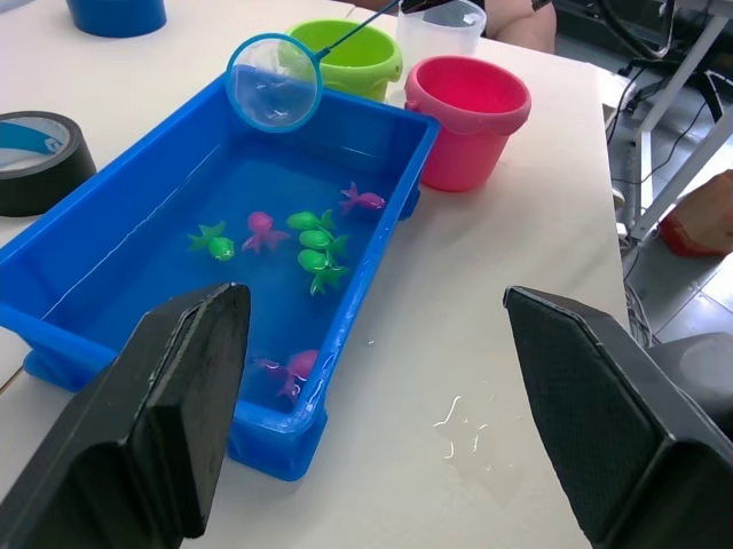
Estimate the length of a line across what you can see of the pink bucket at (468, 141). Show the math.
Real size ≈ 12.8 cm
Edges: (468, 57), (468, 190)
Apparent size = 190 − 57 = 133 px
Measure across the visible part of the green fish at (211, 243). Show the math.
Real size ≈ 3.0 cm
Edges: (189, 248), (230, 239)
Apparent size = √((230 − 189)² + (248 − 239)²) = 42 px
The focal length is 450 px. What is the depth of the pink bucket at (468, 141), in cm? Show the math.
Depth = focal length × real size / apparent size = 450 × 12.8 / 133 = 43.3 cm
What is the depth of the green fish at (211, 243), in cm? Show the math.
Depth = focal length × real size / apparent size = 450 × 3.0 / 42 = 32.1 cm
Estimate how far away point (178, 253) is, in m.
0.314
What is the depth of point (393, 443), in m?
0.262
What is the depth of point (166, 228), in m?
0.329
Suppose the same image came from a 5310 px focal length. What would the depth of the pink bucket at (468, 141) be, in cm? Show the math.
Depth = focal length × real size / apparent size = 5310 × 12.8 / 133 = 511.0 cm
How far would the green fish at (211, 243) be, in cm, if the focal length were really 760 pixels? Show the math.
Depth = focal length × real size / apparent size = 760 × 3.0 / 42 = 54.3 cm
